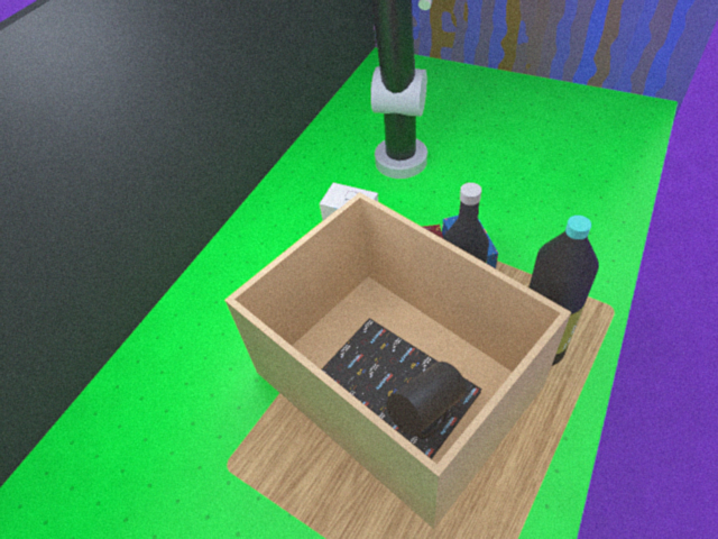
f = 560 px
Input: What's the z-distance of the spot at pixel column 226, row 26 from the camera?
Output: 106.8 centimeters.
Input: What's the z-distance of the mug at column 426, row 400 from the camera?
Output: 81.7 centimeters.
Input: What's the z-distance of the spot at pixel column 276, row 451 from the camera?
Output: 91.0 centimeters.
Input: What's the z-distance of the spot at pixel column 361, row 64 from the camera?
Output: 164.0 centimeters.
